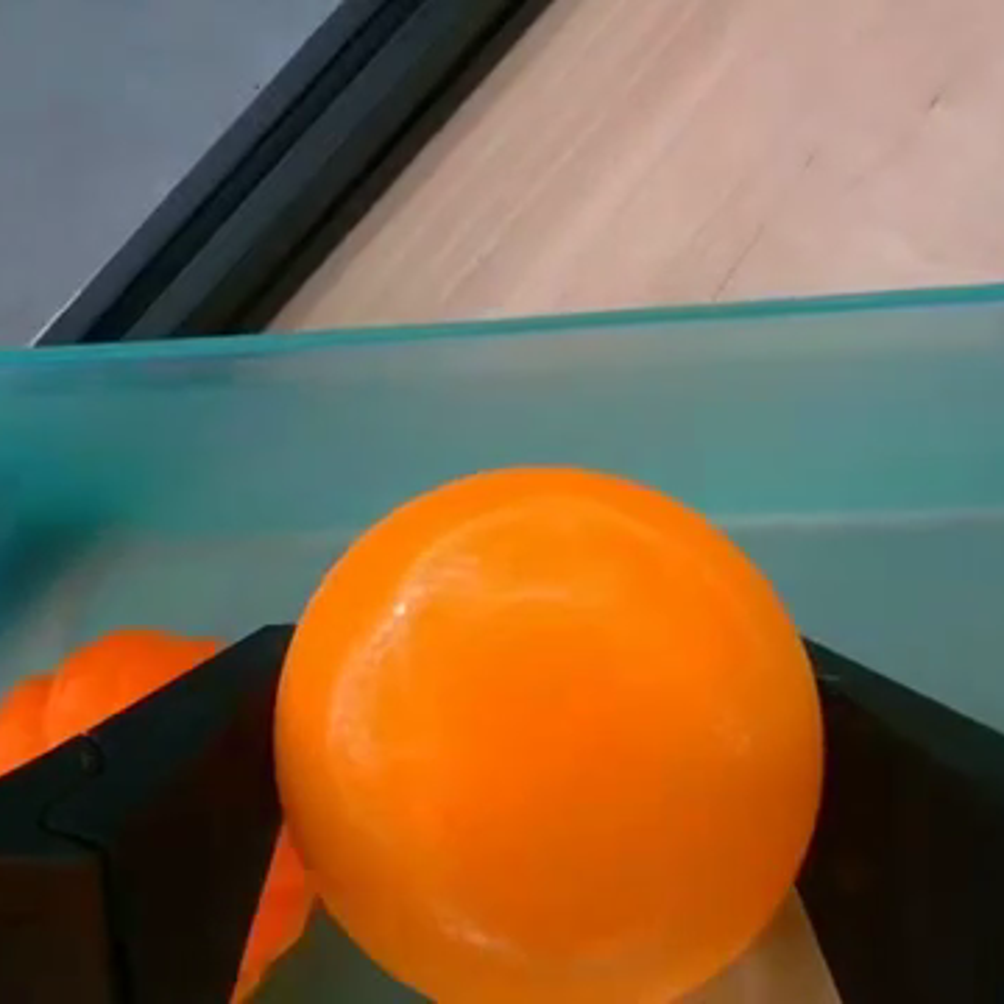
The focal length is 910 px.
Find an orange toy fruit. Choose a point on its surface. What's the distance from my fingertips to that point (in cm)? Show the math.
Where the fingertips would meet: at (530, 668), depth ≈ 11.0 cm
Orange toy fruit: at (553, 720), depth ≈ 6.9 cm
Ahead = object depth − fingertip depth = 6.9 − 11.0 = -4.1 cm
Right of the fingertips ≈ -0.2 cm
Down from the fingertips ≈ -0.3 cm
Straight-line distance = √(ahead² + right² + down²) = √((-4.1)² + (-0.2)² + (-0.3)²) = 4.1 cm
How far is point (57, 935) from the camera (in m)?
0.052
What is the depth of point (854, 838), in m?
0.081
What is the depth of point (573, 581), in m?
0.072
